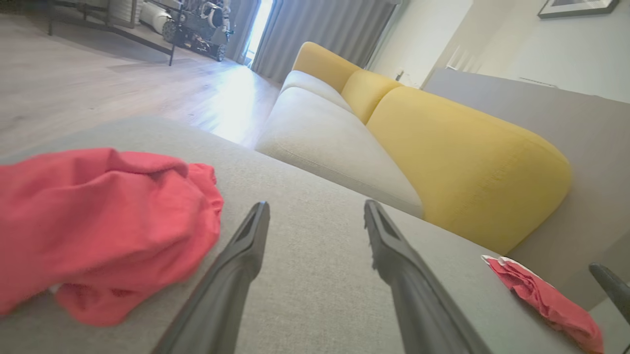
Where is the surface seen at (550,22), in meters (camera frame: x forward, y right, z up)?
(1.276, 1.346, 0.951)

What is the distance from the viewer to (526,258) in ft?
2.527

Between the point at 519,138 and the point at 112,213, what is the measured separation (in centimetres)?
87.9

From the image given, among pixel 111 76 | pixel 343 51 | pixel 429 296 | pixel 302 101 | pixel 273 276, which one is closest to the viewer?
pixel 429 296

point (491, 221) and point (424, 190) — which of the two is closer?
point (491, 221)

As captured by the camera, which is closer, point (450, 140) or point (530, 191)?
point (530, 191)

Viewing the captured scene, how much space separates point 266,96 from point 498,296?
2502 mm

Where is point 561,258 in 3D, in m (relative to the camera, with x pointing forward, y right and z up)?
(0.684, 0.739, -0.211)

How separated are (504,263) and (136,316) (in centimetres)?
59.7

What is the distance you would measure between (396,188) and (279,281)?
606mm

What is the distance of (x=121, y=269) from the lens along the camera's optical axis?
126mm

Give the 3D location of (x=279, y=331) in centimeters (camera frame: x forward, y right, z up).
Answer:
(19.7, -3.0, -11.9)

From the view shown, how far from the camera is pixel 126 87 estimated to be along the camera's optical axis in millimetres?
1246

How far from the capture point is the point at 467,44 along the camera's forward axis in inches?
65.75

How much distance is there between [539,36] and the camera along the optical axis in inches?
51.73

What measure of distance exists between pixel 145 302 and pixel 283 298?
0.359 feet

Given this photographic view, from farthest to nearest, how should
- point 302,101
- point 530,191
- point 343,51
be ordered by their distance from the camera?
point 343,51 → point 302,101 → point 530,191

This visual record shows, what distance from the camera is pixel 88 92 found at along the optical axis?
104.5 cm

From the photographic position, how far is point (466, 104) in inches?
52.01

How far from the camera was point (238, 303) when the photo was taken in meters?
0.071

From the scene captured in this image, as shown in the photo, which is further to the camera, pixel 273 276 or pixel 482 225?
pixel 482 225

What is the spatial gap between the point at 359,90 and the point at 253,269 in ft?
7.482

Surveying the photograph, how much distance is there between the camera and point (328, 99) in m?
1.744
